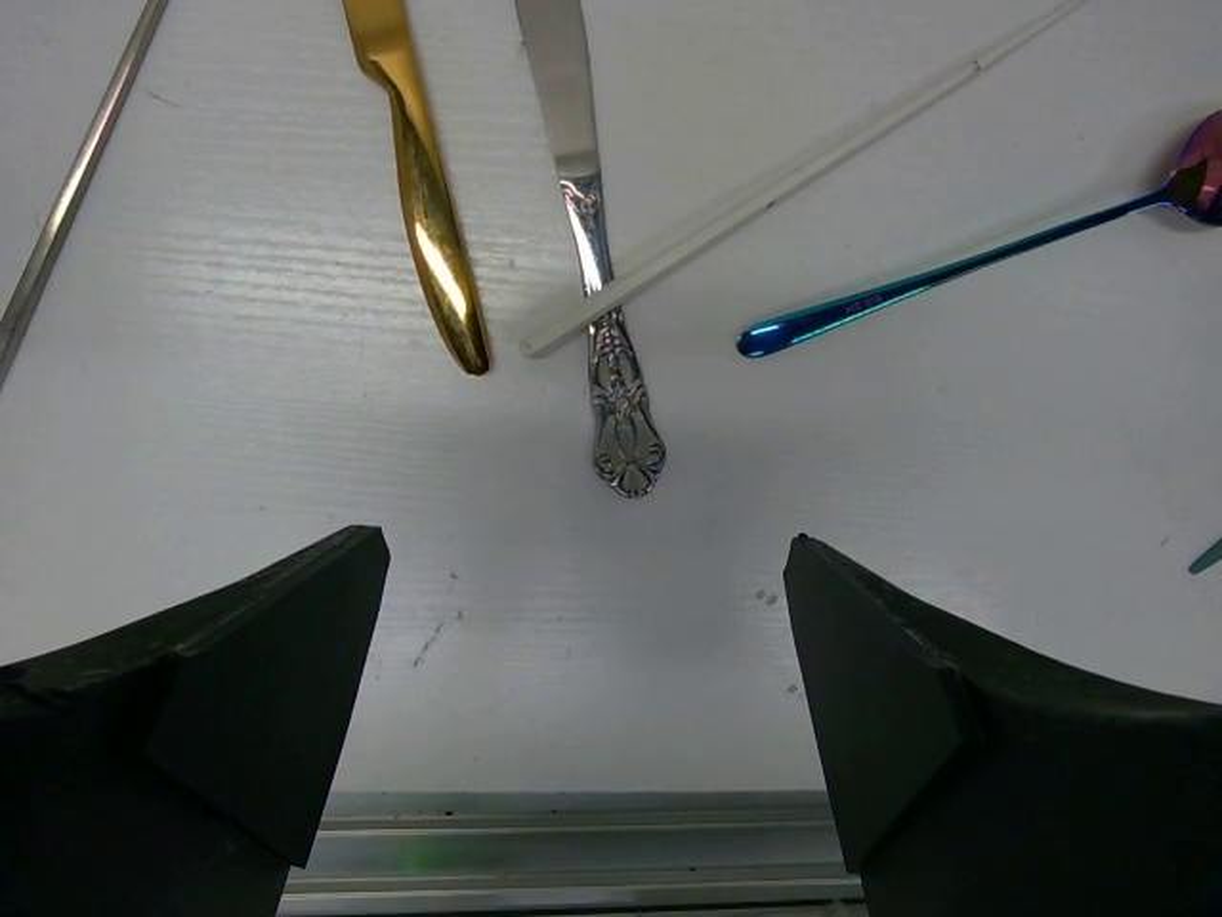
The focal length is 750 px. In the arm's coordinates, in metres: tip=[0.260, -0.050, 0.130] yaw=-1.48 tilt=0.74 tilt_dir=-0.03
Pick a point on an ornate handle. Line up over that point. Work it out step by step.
Ornate handle: at (631, 449)
Where the gripper would land: (558, 460)
Gap right in the picture ≈ 0.025 m
Gap up in the picture ≈ 0.004 m
Picture right, in the arm's axes = (cos(yaw), sin(yaw)) = (cos(-1.48), sin(-1.48)) = (0.091, -0.996)
Picture up, in the arm's axes = (-sin(yaw), cos(yaw)) = (0.996, 0.091)
Move = gap right * picture right + gap up * picture up = 0.025 * (0.091, -0.996) + 0.004 * (0.996, 0.091) = (0.006, -0.025) m
New position = tip + move = (0.260, -0.050) + (0.006, -0.025) = (0.266, -0.075) m
Length of the move = sqrt(0.006^2 + (-0.025)^2) = 0.026 m
Already lined up (within 0.02 m)? 0.026 >= 0.02, so no
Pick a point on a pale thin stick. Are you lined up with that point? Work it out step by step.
Pale thin stick: at (718, 218)
Where the gripper would land: (558, 460)
Gap right in the picture ≈ 0.055 m
Gap up in the picture ≈ 0.084 m
Picture right, in the arm's axes = (cos(yaw), sin(yaw)) = (cos(-1.48), sin(-1.48)) = (0.091, -0.996)
Picture up, in the arm's axes = (-sin(yaw), cos(yaw)) = (0.996, 0.091)
Move = gap right * picture right + gap up * picture up = 0.055 * (0.091, -0.996) + 0.084 * (0.996, 0.091) = (0.089, -0.047) m
New position = tip + move = (0.260, -0.050) + (0.089, -0.047) = (0.349, -0.097) m
Length of the move = sqrt(0.089^2 + (-0.047)^2) = 0.101 m
Lined up (within 0.02 m)? 0.101 >= 0.02, so no
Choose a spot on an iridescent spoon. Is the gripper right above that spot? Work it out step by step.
Iridescent spoon: at (1190, 191)
Where the gripper would land: (558, 460)
Gap right in the picture ≈ 0.221 m
Gap up in the picture ≈ 0.097 m
Picture right, in the arm's axes = (cos(yaw), sin(yaw)) = (cos(-1.48), sin(-1.48)) = (0.091, -0.996)
Picture up, in the arm's axes = (-sin(yaw), cos(yaw)) = (0.996, 0.091)
Move = gap right * picture right + gap up * picture up = 0.221 * (0.091, -0.996) + 0.097 * (0.996, 0.091) = (0.117, -0.211) m
New position = tip + move = (0.260, -0.050) + (0.117, -0.211) = (0.377, -0.261) m
Length of the move = sqrt(0.117^2 + (-0.211)^2) = 0.241 m
Lined up (within 0.02 m)? 0.241 >= 0.02, so no
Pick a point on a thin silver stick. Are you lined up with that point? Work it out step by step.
Thin silver stick: at (31, 285)
Where the gripper would land: (558, 460)
Gap right in the picture ≈ -0.172 m
Gap up in the picture ≈ 0.059 m
Picture right, in the arm's axes = (cos(yaw), sin(yaw)) = (cos(-1.48), sin(-1.48)) = (0.091, -0.996)
Picture up, in the arm's axes = (-sin(yaw), cos(yaw)) = (0.996, 0.091)
Move = gap right * picture right + gap up * picture up = -0.172 * (0.091, -0.996) + 0.059 * (0.996, 0.091) = (0.043, 0.177) m
New position = tip + move = (0.260, -0.050) + (0.043, 0.177) = (0.303, 0.127) m
Length of the move = sqrt(0.043^2 + 0.177^2) = 0.182 m
Lined up (within 0.02 m)? 0.182 >= 0.02, so no
